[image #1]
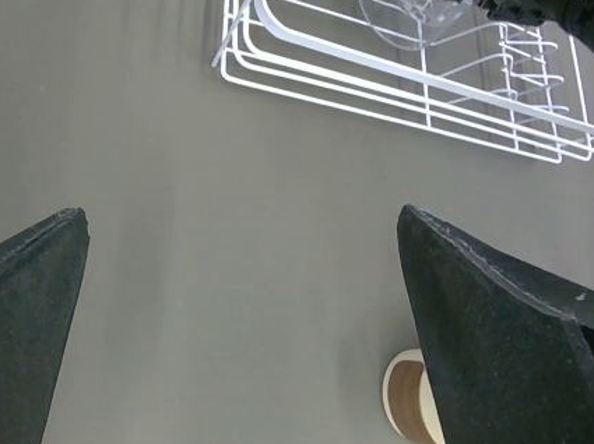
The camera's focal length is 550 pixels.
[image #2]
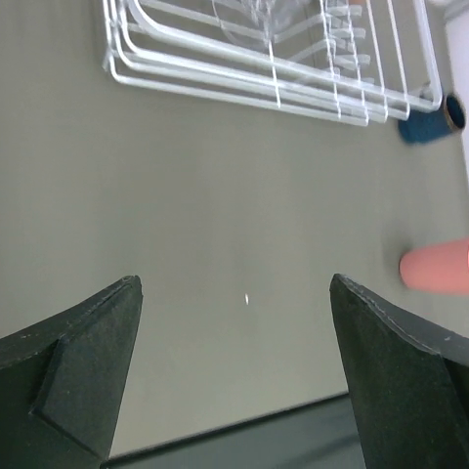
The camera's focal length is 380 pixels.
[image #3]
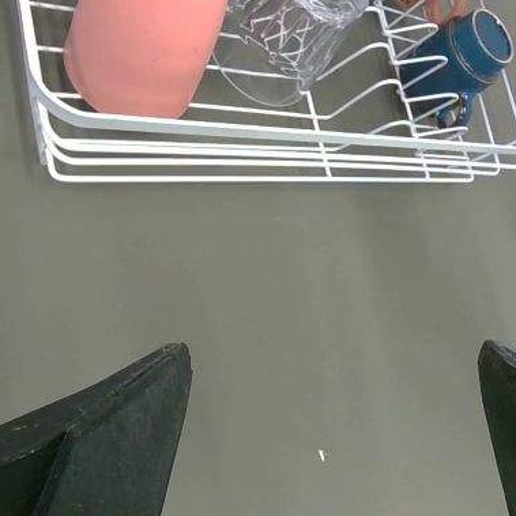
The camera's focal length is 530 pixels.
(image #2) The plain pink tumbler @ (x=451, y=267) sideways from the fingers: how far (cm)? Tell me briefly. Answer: Something like 28.1 cm to the right.
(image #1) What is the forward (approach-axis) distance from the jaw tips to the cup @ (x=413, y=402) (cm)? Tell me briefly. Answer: About 2.4 cm, forward only.
